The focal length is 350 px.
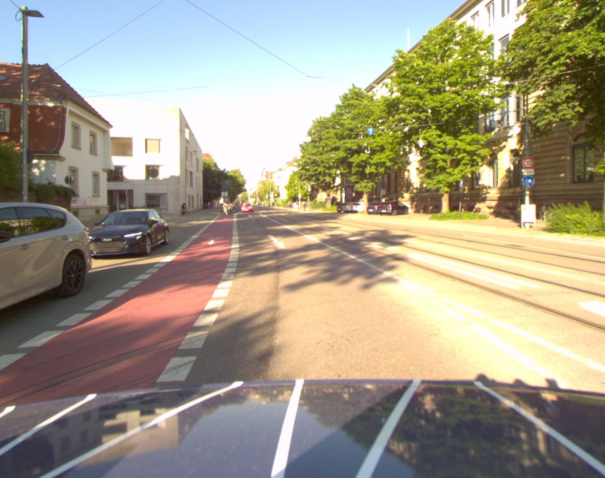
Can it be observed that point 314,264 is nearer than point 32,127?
Yes

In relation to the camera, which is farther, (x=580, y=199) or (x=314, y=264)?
(x=580, y=199)

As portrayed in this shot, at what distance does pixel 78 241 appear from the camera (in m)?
6.49

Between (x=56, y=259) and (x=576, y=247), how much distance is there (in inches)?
595

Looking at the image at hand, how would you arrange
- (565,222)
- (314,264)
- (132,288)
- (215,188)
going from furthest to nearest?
(215,188), (565,222), (314,264), (132,288)

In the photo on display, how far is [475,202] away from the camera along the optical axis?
30799 millimetres

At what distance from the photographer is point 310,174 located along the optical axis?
5304cm

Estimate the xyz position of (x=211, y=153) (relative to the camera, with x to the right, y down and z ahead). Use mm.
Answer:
(-20949, -19551, 77649)

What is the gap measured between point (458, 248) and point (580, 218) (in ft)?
25.2

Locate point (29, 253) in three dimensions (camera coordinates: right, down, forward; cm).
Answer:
(-402, 20, 511)

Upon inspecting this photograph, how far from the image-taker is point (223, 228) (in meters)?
21.3

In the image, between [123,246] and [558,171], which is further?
[558,171]

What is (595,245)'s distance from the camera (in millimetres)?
13006

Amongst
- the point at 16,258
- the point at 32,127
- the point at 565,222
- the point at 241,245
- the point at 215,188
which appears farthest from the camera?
the point at 215,188

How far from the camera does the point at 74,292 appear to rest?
629cm

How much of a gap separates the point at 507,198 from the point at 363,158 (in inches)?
579

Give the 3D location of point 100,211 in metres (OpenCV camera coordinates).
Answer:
(-16.21, -2.30, 27.51)

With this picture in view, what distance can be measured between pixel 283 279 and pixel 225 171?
245 ft

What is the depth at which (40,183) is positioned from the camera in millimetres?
20529

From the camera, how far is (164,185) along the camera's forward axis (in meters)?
43.3

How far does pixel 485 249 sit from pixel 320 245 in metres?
5.56

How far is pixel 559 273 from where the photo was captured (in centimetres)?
770

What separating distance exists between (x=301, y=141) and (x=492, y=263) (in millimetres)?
52240
